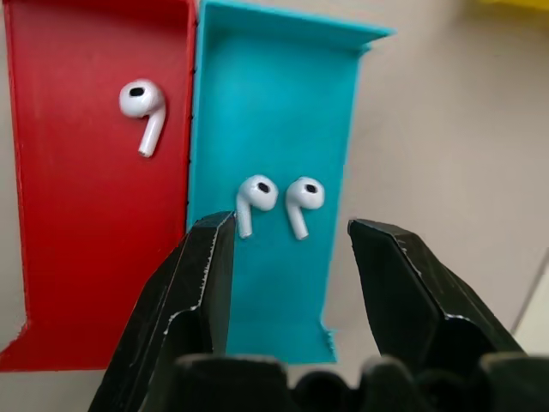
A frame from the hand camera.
What's the depth to the spot at pixel [268, 117]?

153 mm

For this image, determine the depth of the spot at pixel [86, 19].

131 mm

Give me the range from the camera to the spot at pixel [445, 321].

61 mm

Find the distance between the spot at pixel [184, 131] and the camera.

142 mm

